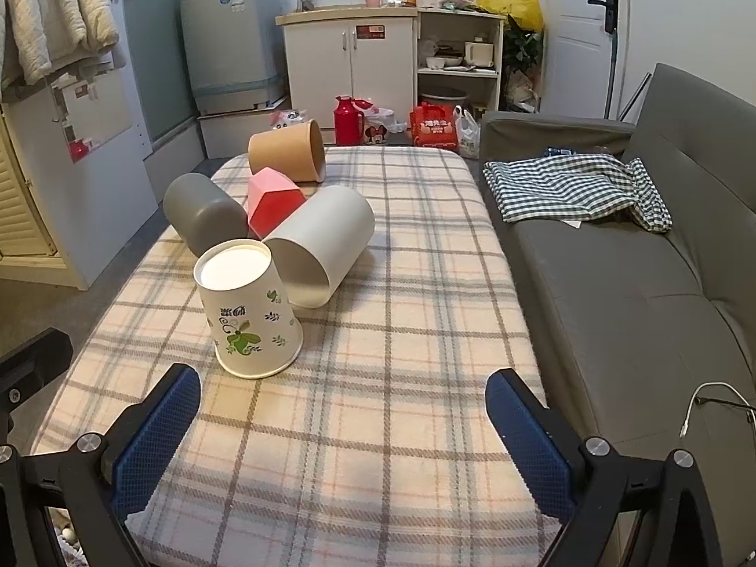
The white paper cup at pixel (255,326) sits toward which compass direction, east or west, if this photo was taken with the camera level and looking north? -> west
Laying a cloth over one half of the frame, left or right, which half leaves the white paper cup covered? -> left
